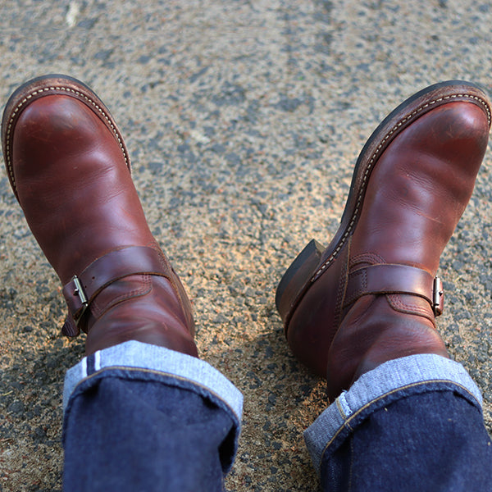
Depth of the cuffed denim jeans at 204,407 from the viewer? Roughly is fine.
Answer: 0.62 m, roughly.
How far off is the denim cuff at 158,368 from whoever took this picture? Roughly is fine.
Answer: The denim cuff at 158,368 sits about 0.62 m away.
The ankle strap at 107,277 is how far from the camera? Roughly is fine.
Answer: 0.73 m.
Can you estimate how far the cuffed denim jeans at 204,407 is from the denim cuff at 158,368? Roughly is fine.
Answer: Around 0.05 m, point to point.
